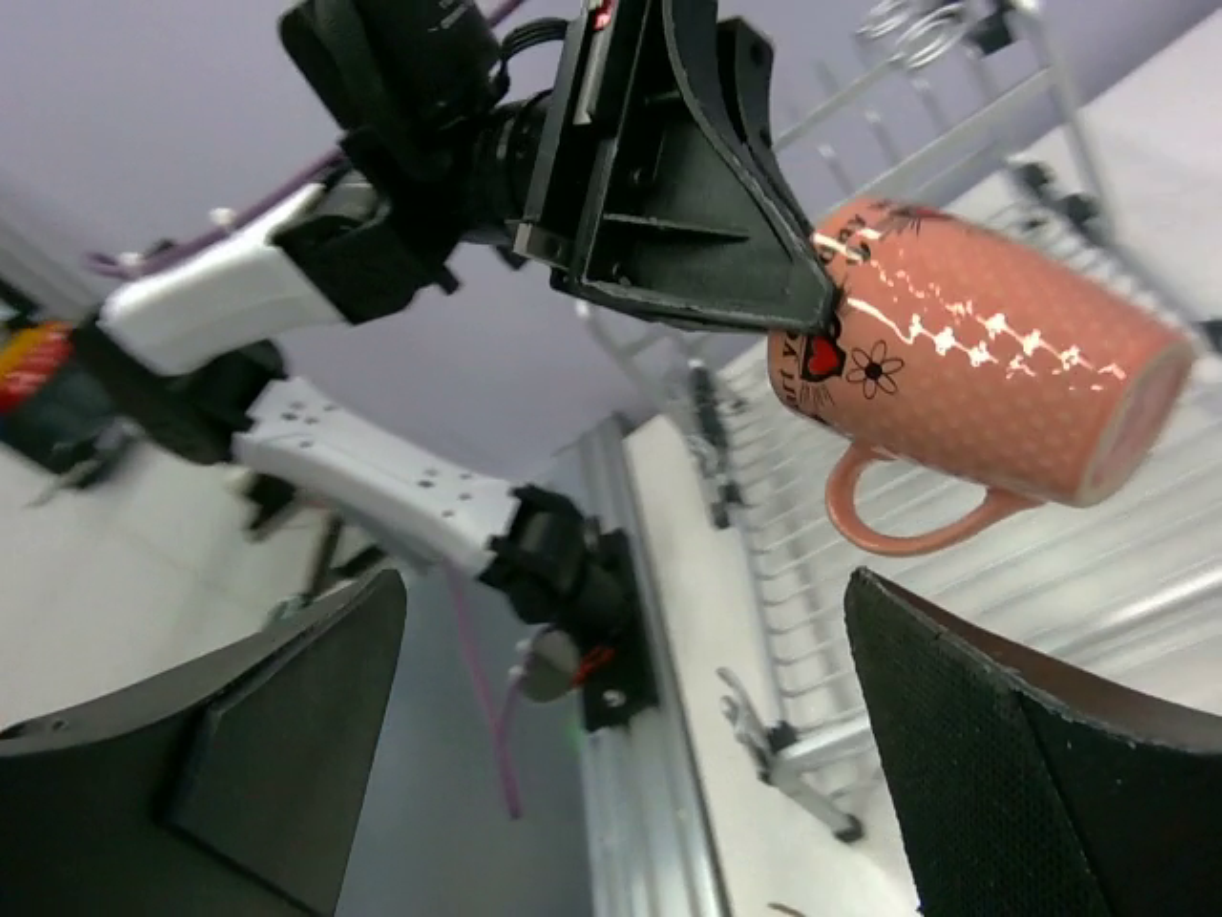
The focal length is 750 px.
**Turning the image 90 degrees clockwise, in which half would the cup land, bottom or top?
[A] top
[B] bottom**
B

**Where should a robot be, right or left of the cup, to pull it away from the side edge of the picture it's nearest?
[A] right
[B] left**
B

